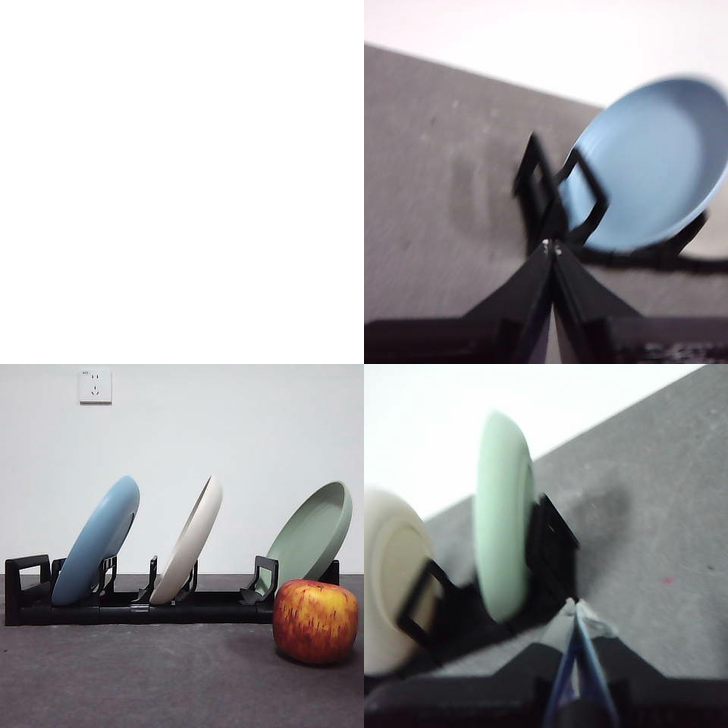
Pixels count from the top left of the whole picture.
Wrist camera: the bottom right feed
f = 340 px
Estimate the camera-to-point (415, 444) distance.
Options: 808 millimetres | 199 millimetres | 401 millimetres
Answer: 808 millimetres
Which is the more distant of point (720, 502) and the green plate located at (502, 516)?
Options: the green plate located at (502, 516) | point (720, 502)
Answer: point (720, 502)
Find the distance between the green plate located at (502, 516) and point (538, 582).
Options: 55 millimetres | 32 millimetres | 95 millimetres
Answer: 95 millimetres
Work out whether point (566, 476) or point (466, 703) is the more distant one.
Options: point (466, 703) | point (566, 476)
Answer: point (566, 476)
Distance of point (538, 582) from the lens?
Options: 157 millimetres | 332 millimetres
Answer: 332 millimetres
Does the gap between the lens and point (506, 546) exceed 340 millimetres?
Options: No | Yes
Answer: No
